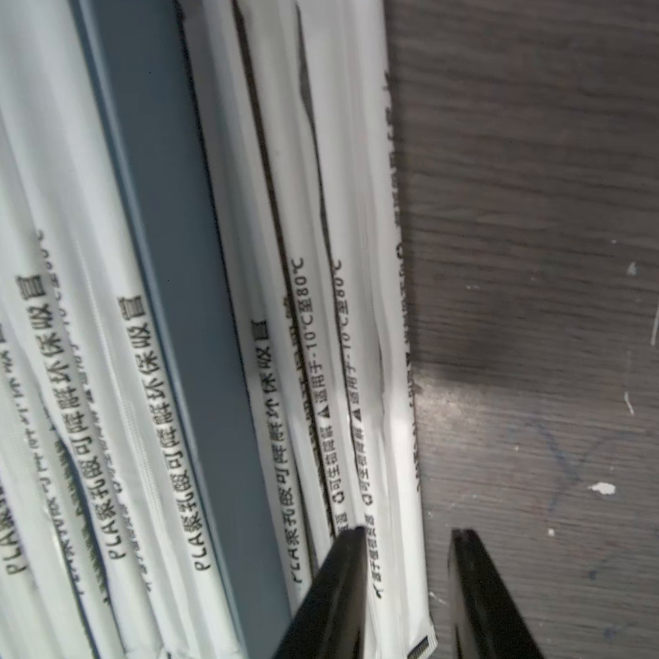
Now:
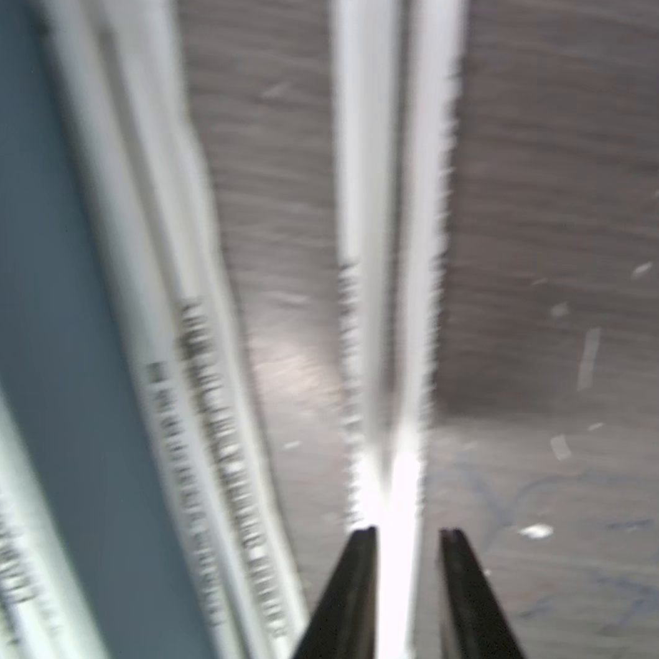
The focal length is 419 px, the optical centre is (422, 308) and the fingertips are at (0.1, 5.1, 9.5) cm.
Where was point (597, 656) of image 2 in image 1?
out of view
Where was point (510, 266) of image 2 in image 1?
[589, 227]
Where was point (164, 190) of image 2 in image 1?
[283, 157]
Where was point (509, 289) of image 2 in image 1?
[588, 249]
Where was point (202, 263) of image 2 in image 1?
[310, 226]
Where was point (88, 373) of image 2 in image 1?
[201, 331]
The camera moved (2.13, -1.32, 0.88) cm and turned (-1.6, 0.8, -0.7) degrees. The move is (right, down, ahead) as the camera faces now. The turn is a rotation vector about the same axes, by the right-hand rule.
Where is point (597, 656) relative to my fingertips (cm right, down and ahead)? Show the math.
Match in image 1: out of view, so can't triangulate
Depth ≈ 14.9 cm
Right of the camera ≈ 6.3 cm
Down from the camera ≈ 11.6 cm
From the fingertips = (right, down, depth) - fingertips = (6.3, 11.6, 14.9) - (0.1, 5.1, 9.5) = (6.2, 6.5, 5.4) cm
Would closing now pinch that exact spot? no
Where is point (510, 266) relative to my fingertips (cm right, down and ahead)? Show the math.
Match in image 1: (589, 227)
Lens distortion: small
Without the rotation = (589, 227) rotated by (1.6, -0.8, 0.7) degrees = (584, 217)
Shift in x = 584 - 510 = 74 px
Pixels from centre = 584 - 422 = 162 px
Depth = (focal length * move right - pixels from centre * move ahead) / shift = (419 * 2.13 - 162 * 0.88) / 74 = (892.47 - 142.56) / 74 = 749.91 / 74 = 10.1 cm
Right of the camera = (x - centre x) * depth / focal length = (510 - 422) * 10.1 / 419 = 2.1 cm
Down from the camera = (y - centre y) * depth / focal length = (266 - 308) * 10.1 / 419 = -1.0 cm
From the fingertips = (right, down, depth) - fingertips = (2.1, -1.0, 10.1) - (0.1, 5.1, 9.5) = (2.0, -6.1, 0.6) cm
Would closing now pinch that exact spot? no
